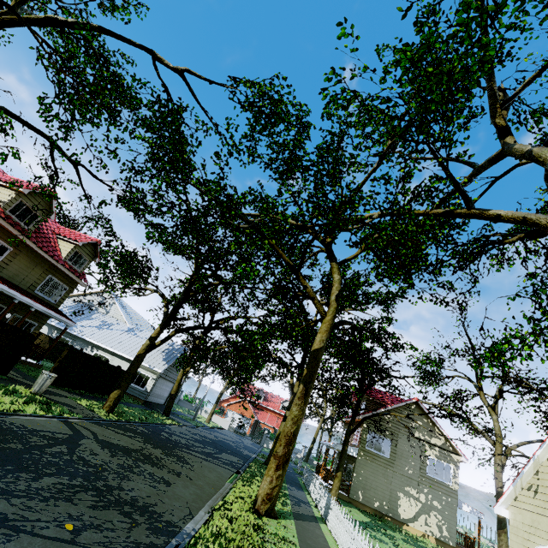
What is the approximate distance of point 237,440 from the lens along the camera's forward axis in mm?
34656

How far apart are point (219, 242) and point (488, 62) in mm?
12855

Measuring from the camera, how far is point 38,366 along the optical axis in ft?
58.3

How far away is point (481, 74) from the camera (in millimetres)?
9305

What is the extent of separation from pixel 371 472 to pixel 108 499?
22903mm

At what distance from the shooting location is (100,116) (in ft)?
37.3

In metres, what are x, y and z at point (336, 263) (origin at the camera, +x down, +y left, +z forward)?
(-0.60, -3.52, 15.33)

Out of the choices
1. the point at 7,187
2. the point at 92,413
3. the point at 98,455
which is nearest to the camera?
the point at 98,455

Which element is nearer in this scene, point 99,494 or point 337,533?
point 99,494

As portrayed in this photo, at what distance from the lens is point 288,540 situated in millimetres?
8328

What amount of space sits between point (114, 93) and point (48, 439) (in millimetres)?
12555

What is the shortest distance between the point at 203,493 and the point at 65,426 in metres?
5.60

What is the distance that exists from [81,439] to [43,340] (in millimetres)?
21068

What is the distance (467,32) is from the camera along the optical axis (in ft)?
27.9

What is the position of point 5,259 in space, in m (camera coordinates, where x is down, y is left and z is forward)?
(-0.82, 15.53, 15.85)

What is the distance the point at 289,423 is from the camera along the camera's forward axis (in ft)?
36.7

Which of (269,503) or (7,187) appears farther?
(7,187)

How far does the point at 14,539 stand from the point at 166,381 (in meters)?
27.9

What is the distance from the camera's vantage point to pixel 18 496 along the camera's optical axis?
4988 mm

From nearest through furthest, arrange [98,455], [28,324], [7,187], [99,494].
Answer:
[99,494]
[98,455]
[7,187]
[28,324]

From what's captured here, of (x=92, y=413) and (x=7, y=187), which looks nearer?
(x=92, y=413)

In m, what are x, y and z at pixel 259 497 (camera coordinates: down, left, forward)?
(8.24, 0.52, 10.08)

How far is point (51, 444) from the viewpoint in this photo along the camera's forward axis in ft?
26.0
